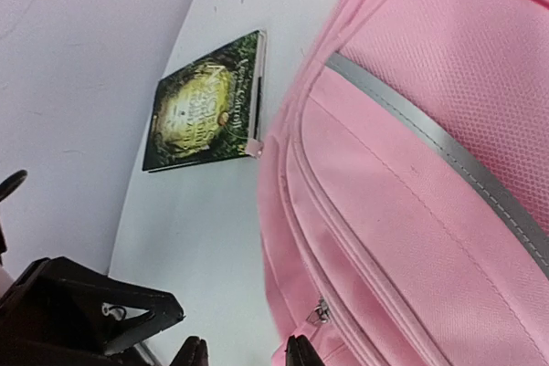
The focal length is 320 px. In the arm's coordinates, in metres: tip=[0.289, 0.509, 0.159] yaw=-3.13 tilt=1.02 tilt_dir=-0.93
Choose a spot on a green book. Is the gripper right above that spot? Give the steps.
Green book: at (206, 107)
Spot straight below the gripper: (337, 325)
Error right in the image ≈ -0.190 m
Error up in the image ≈ 0.227 m
Image right, in the arm's axes = (cos(yaw), sin(yaw)) = (cos(-3.13), sin(-3.13)) = (-1.000, -0.012)
Image up, in the arm's axes = (-sin(yaw), cos(yaw)) = (0.012, -1.000)
Move = error right × image right + error up × image up = -0.190 × (-1.000, -0.012) + 0.227 × (0.012, -1.000) = (0.193, -0.225) m
Goal = tip + move = (0.289, 0.509) + (0.193, -0.225) = (0.482, 0.284) m
Length of the move = √(0.193² + (-0.225)²) = 0.296 m
Lined up (within 0.02 m)? 0.296 ≥ 0.02, so no
